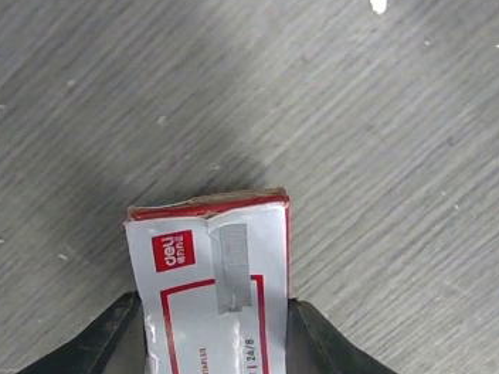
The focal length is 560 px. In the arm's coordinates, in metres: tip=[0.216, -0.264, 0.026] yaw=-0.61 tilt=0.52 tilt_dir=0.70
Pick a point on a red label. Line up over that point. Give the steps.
Red label: pixel (173, 248)
Where the gripper would land: (211, 306)
Error right in the image ~ -0.011 m
Error up in the image ~ 0.021 m
Image right, in the arm's axes = (cos(yaw), sin(yaw)) = (cos(-0.61), sin(-0.61)) = (0.820, -0.573)
Image up, in the arm's axes = (-sin(yaw), cos(yaw)) = (0.573, 0.820)
Move = error right * image right + error up * image up = -0.011 * (0.820, -0.573) + 0.021 * (0.573, 0.820) = (0.003, 0.024) m
Target = tip + move = (0.216, -0.264) + (0.003, 0.024) = (0.219, -0.240) m
Length of the move = sqrt(0.003**2 + 0.024**2) = 0.024 m
Lined up already (within 0.02 m)? 0.024 >= 0.02, so no
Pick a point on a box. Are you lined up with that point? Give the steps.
Box: pixel (209, 254)
Where the gripper would land: (211, 306)
Error right in the image ~ -0.002 m
Error up in the image ~ 0.018 m
Image right, in the arm's axes = (cos(yaw), sin(yaw)) = (cos(-0.61), sin(-0.61)) = (0.820, -0.573)
Image up, in the arm's axes = (-sin(yaw), cos(yaw)) = (0.573, 0.820)
Move = error right * image right + error up * image up = -0.002 * (0.820, -0.573) + 0.018 * (0.573, 0.820) = (0.009, 0.016) m
Target = tip + move = (0.216, -0.264) + (0.009, 0.016) = (0.225, -0.248) m
Length of the move = sqrt(0.009**2 + 0.016**2) = 0.018 m
Lined up (within 0.02 m)? 0.018 < 0.02, so yes
